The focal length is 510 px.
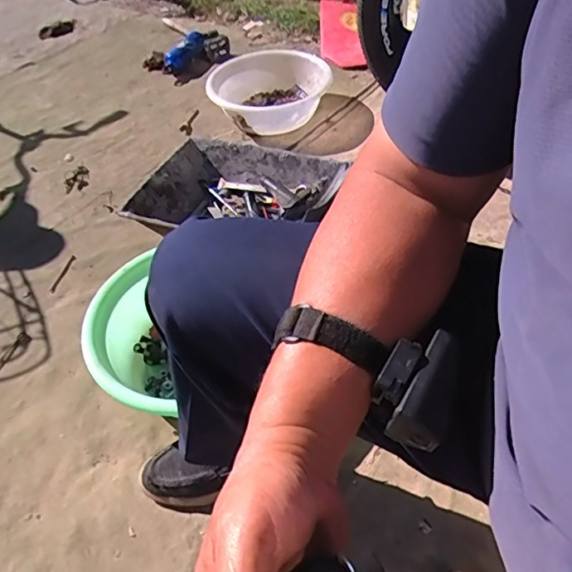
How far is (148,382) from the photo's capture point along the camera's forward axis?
35.53 inches

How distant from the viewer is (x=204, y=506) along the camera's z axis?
0.738 m

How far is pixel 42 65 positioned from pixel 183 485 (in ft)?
4.782

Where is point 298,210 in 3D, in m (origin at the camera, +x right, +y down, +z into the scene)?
(0.025, -0.157, 1.059)

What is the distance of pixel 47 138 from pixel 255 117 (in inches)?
25.35

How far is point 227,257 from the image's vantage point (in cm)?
38.4

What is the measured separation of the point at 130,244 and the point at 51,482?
0.548 m

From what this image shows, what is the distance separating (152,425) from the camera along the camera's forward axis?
802 millimetres

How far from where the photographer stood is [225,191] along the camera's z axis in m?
1.203

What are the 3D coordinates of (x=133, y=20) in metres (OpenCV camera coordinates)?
(-0.506, -0.884, 1.704)

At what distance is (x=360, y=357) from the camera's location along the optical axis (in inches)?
12.14

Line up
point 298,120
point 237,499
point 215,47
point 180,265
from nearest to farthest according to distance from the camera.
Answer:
point 237,499 < point 180,265 < point 298,120 < point 215,47

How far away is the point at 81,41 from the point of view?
1565 mm

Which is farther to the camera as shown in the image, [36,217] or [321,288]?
[36,217]

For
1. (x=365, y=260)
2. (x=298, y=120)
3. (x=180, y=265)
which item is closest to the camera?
(x=365, y=260)

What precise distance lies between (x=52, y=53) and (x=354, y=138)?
1015mm

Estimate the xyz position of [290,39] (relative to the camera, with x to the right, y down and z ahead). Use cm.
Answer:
(1.5, -79.4, 164.9)

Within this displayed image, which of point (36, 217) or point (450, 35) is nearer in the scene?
point (450, 35)

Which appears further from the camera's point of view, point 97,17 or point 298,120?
point 97,17

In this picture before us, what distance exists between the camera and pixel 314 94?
51.55 inches

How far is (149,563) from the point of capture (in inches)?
27.66

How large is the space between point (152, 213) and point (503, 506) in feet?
3.164

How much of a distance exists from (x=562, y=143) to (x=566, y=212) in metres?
0.027
